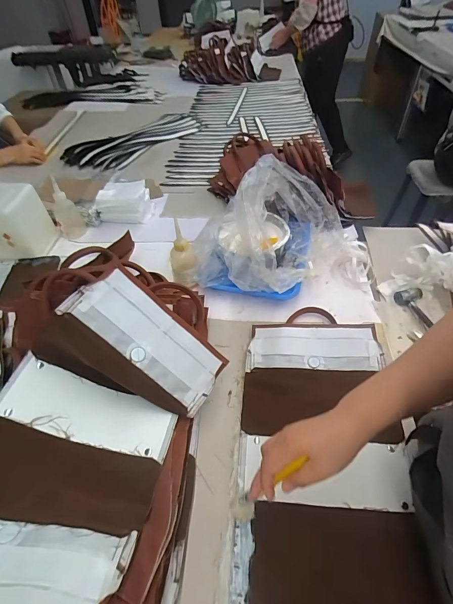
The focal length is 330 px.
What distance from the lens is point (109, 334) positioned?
46.9cm

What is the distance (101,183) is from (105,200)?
0.187 metres

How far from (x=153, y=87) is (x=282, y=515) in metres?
2.230

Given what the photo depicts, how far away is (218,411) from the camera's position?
0.555m

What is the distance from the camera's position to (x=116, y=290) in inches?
18.90

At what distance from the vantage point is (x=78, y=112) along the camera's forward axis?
5.476ft

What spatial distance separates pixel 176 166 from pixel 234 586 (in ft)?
3.952

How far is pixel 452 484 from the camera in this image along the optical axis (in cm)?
25.5

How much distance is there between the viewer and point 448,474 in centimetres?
26.2

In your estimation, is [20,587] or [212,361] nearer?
[20,587]

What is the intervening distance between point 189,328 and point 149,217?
561mm

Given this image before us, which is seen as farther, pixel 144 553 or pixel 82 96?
pixel 82 96

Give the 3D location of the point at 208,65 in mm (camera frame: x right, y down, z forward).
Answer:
(-108, -1387, 1922)

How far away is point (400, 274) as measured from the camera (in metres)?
0.756

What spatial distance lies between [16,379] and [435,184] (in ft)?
5.953

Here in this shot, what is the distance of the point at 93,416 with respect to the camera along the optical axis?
484 mm

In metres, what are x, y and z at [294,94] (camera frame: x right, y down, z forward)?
(0.359, -1.097, 1.730)

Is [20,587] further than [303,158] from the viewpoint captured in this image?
No

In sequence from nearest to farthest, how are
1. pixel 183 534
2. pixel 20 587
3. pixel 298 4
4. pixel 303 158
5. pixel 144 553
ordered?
pixel 20 587 → pixel 144 553 → pixel 183 534 → pixel 303 158 → pixel 298 4

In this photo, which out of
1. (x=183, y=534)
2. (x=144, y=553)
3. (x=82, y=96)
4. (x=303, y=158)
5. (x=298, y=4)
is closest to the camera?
(x=144, y=553)

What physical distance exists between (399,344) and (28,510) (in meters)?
0.640

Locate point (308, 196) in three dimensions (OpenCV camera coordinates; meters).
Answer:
(0.191, -0.245, 0.762)

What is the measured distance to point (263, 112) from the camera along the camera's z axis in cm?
157.3
